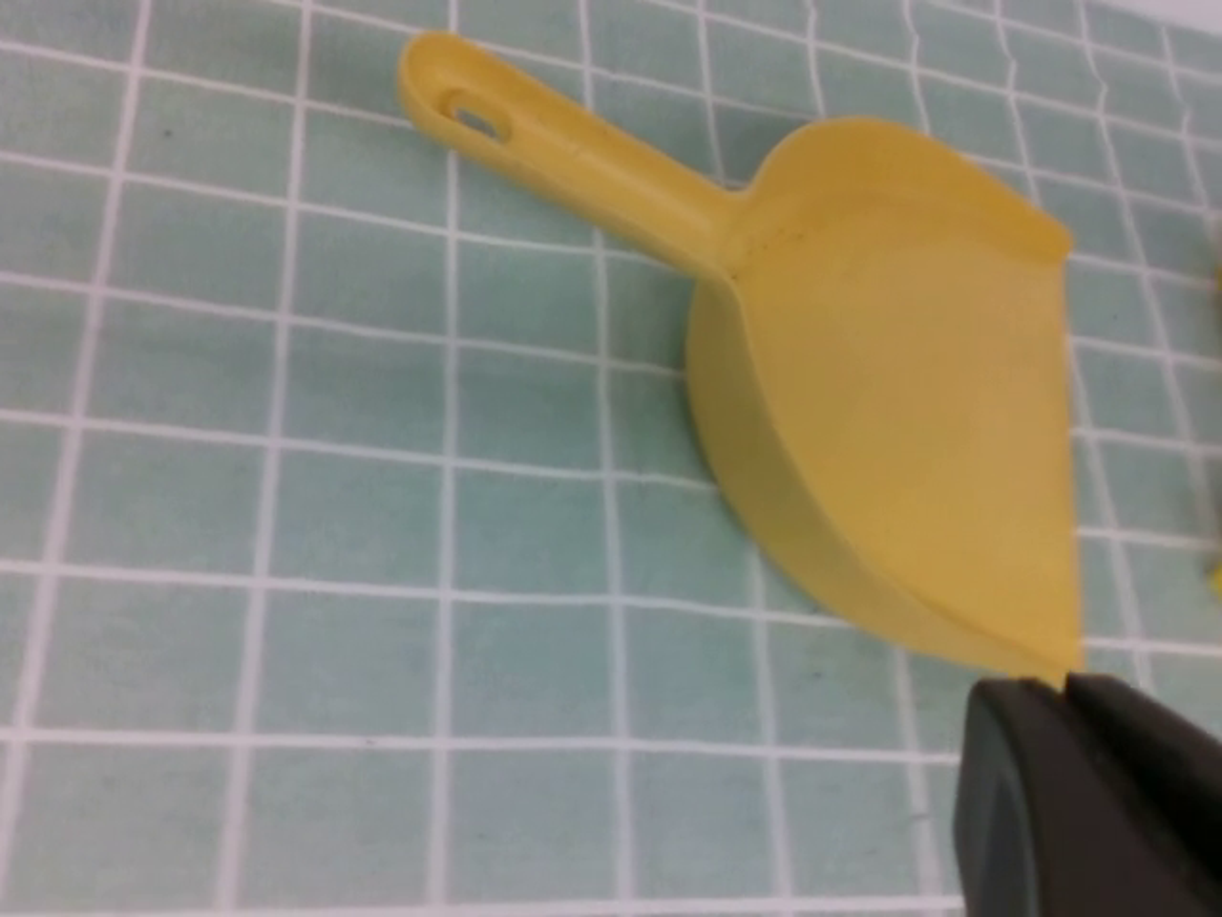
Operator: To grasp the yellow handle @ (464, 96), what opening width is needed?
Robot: 2.8 centimetres.
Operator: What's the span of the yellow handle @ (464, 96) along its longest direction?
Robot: 10.8 centimetres.
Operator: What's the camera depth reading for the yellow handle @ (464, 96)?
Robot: 32.8 centimetres.
